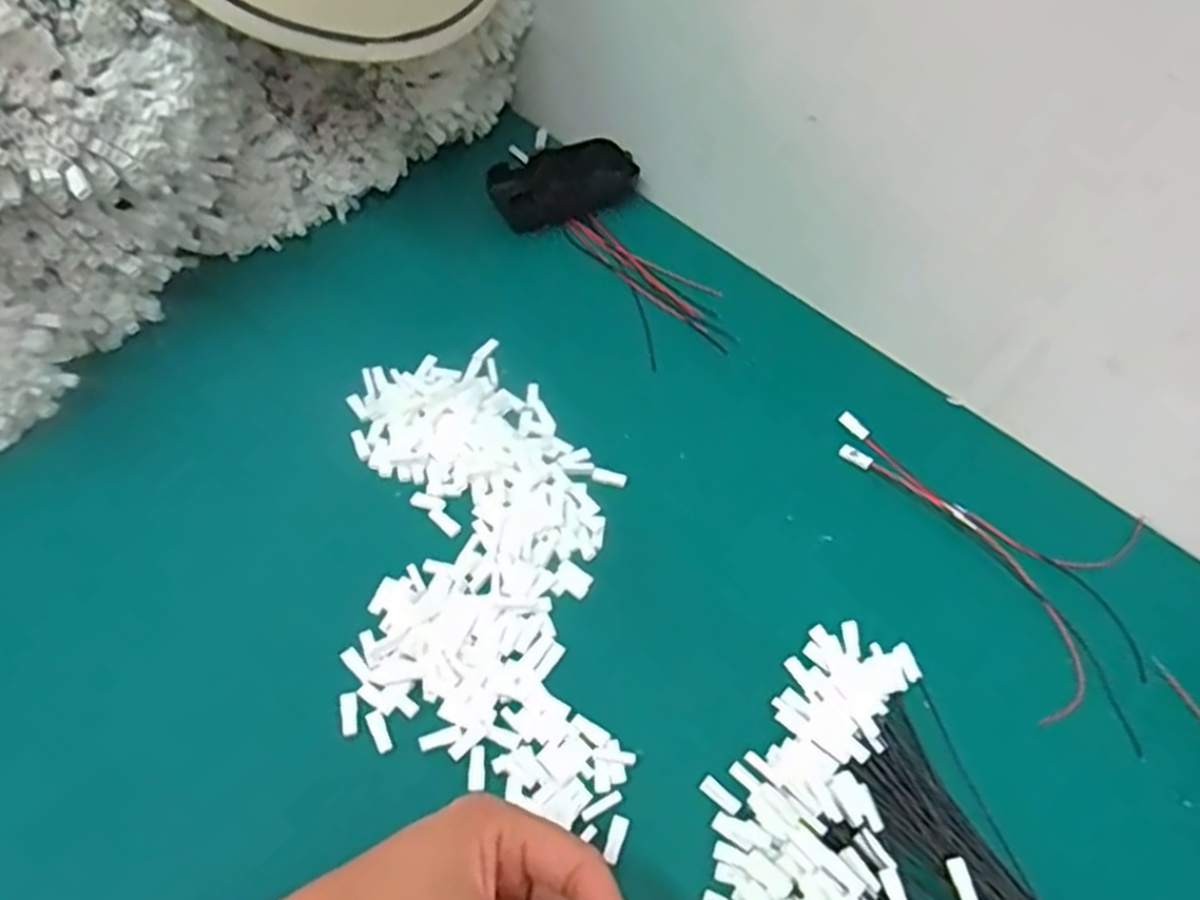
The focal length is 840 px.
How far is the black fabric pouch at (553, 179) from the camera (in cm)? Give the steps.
Edges: (493, 205), (633, 161)
Real size: about 10.9 cm
Size in the image = sqrt((633 - 493)^2 + (205 - 161)^2) = 147 px
Depth = focal length * real size / size in the image = 840 * 10.9 / 147 = 62.3 cm
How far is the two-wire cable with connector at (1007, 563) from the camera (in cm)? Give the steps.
Edges: (846, 443), (1141, 757)
Real size: about 24.0 cm
Size in the image = sqrt((1141 - 846)^2 + (757 - 443)^2) = 431 px
Depth = focal length * real size / size in the image = 840 * 24.0 / 431 = 46.8 cm
